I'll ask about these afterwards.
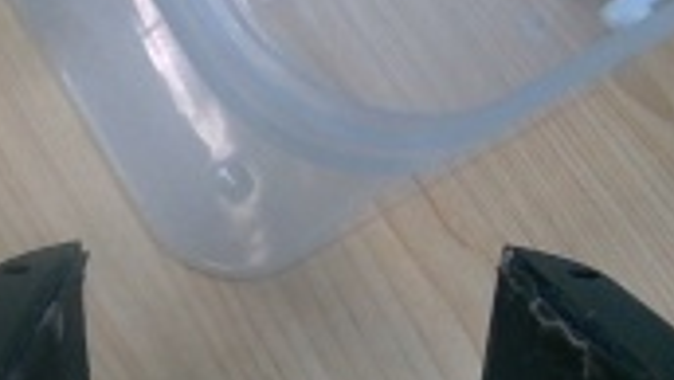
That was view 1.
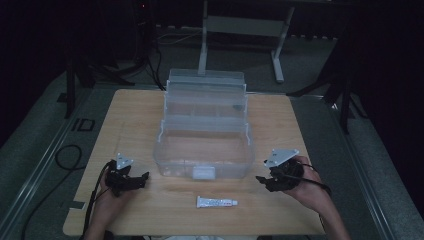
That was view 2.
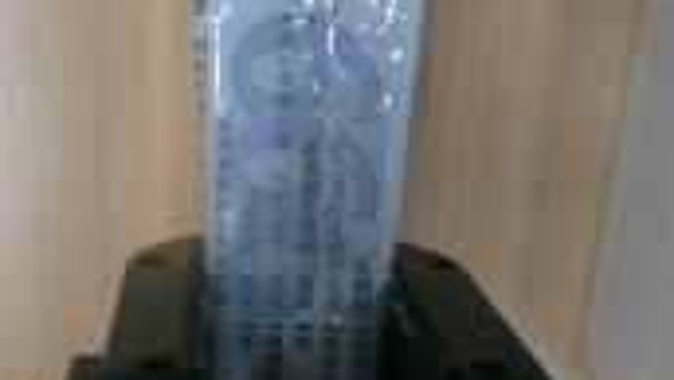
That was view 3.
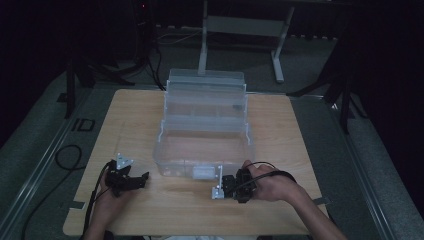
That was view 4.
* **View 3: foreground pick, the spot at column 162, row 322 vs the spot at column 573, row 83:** spot at column 162, row 322
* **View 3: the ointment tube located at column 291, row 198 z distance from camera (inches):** 3
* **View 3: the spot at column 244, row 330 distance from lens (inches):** 3
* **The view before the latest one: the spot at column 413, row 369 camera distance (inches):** 3
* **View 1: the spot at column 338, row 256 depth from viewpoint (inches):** 10
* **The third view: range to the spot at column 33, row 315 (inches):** 6
